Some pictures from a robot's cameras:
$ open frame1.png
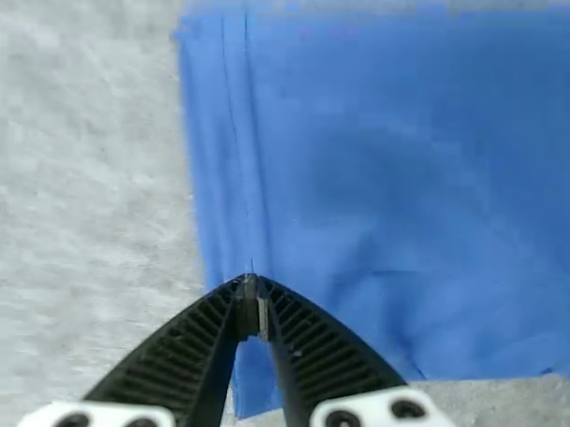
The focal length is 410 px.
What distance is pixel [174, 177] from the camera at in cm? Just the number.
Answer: 15.1
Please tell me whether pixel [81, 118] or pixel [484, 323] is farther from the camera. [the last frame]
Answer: pixel [484, 323]
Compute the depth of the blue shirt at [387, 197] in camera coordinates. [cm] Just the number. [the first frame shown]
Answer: 15.3
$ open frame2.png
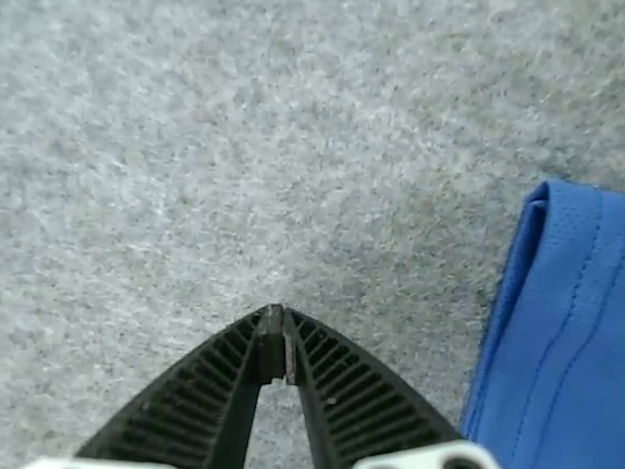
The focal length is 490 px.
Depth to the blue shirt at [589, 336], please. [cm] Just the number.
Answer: 11.8
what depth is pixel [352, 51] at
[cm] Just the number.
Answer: 11.8
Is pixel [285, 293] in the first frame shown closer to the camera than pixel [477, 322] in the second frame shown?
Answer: yes
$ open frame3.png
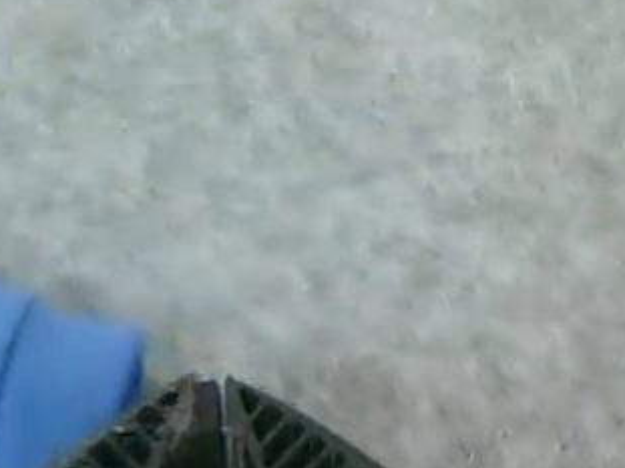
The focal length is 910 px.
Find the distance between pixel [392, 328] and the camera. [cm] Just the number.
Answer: 15.7
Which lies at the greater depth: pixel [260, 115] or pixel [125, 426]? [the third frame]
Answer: pixel [260, 115]
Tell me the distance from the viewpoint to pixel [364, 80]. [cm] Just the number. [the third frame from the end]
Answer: 13.9
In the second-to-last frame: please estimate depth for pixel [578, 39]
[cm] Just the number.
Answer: 11.5
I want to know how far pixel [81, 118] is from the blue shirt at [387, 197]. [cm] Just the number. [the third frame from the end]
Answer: 11.1
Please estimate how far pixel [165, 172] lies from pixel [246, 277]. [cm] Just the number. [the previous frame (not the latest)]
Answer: 3.4
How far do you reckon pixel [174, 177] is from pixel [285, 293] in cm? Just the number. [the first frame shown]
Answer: 6.6
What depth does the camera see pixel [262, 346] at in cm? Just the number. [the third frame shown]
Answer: 14.9
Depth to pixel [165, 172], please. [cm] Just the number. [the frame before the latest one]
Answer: 12.6
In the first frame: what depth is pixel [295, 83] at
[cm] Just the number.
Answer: 13.9
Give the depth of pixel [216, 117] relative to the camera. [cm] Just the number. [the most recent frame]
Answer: 15.2
